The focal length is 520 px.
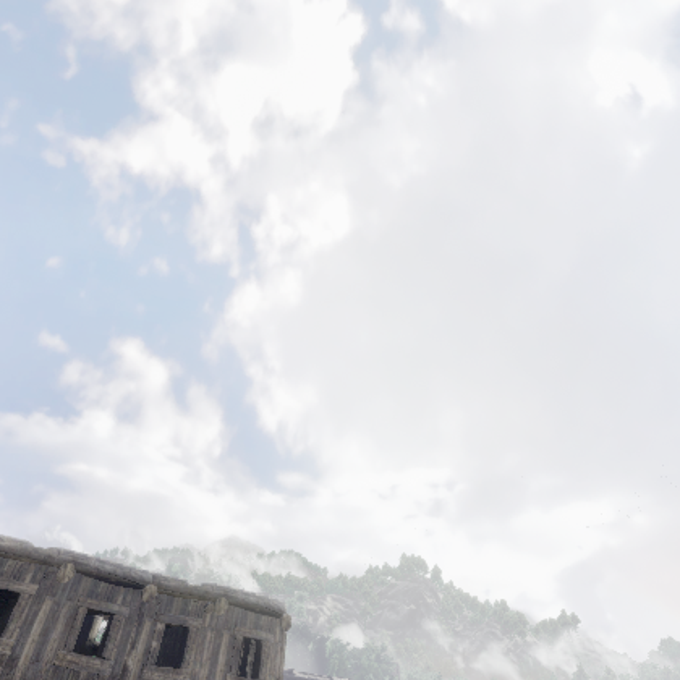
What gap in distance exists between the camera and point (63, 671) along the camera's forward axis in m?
13.3

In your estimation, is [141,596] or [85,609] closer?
[85,609]

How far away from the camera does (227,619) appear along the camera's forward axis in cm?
1612

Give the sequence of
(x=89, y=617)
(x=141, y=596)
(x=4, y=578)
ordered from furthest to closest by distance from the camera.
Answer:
(x=89, y=617) → (x=141, y=596) → (x=4, y=578)

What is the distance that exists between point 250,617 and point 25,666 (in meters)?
5.85

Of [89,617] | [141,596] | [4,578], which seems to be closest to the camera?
[4,578]

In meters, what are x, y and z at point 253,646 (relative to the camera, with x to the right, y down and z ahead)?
(-2.75, 9.59, 17.89)

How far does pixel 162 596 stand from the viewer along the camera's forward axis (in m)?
15.3

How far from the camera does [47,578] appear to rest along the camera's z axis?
1373 cm

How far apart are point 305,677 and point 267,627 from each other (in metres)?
33.9

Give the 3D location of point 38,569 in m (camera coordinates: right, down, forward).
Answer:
(-7.52, 5.58, 13.78)

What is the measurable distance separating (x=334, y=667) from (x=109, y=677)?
81.6 metres

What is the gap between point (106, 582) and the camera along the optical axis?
48.0 feet

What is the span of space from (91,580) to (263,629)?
5.26m

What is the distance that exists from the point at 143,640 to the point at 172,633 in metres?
4.01

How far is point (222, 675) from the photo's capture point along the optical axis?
1544cm

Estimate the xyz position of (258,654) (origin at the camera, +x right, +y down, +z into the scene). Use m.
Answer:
(-2.38, 9.00, 16.39)

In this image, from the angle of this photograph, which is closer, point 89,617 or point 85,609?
point 85,609

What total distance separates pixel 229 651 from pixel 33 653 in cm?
504

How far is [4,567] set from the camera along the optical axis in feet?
43.9

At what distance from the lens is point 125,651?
1427 cm

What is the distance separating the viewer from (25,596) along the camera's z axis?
13378 millimetres
